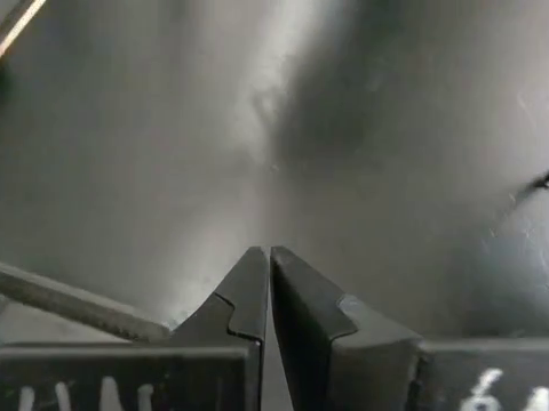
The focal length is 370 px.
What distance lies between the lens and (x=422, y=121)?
13.06 inches

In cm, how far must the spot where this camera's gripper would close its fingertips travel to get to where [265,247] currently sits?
15.7

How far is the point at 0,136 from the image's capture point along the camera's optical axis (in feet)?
0.920

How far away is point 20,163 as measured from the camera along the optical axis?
0.272 metres

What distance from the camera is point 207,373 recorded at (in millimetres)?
35

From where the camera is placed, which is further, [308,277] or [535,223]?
[535,223]

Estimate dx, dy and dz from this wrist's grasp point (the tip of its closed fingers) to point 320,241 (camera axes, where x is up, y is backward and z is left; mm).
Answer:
(-7, -163, -32)

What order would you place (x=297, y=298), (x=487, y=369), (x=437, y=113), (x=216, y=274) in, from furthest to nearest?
(x=437, y=113) > (x=216, y=274) > (x=297, y=298) > (x=487, y=369)

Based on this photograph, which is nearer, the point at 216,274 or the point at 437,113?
the point at 216,274

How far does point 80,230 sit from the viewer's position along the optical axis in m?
0.256

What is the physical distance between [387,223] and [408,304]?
60 millimetres

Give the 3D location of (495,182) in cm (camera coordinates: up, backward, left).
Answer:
(1.9, -31.3, -17.5)

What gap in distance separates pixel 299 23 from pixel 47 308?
32.9cm

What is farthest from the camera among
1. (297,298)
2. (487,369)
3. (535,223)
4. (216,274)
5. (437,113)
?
(437,113)

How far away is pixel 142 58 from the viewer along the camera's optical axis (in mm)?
329

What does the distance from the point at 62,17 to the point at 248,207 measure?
268 mm

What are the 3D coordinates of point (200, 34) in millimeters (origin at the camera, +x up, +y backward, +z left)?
(162, -348, 70)

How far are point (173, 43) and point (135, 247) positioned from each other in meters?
0.199

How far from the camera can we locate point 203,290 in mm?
248

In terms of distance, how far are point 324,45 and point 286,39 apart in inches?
1.42

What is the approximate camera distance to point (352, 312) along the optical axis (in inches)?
2.67

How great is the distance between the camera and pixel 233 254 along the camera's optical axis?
0.858ft

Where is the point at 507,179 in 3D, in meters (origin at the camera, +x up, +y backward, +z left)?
(0.021, -0.315, -0.185)

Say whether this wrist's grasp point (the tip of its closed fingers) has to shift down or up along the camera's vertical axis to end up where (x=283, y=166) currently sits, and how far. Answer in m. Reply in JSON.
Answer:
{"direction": "up", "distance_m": 0.050}

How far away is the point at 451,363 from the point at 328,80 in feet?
1.085

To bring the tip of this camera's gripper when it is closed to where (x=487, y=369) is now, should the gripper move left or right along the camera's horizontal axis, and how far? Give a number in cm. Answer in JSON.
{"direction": "right", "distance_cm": 2.0}
